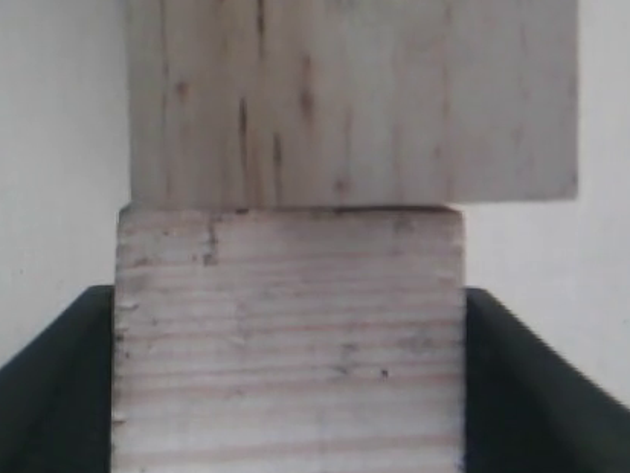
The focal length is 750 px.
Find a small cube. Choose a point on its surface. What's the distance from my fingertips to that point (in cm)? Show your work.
Where the fingertips would meet: at (279, 333), depth ≈ 12.0 cm
Small cube: at (287, 423), depth ≈ 9.0 cm
Forward = object depth − fingertip depth = 9.0 − 12.0 = -3.0 cm
Right of the fingertips ≈ 0.1 cm
Down from the fingertips ≈ 0.3 cm
Total distance = √(forward² + right² + down²) = √((-3.0)² + 0.1² + 0.3²) = 3.0 cm
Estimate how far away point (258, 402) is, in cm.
8.3
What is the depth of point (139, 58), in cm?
8.5
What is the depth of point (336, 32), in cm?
8.6
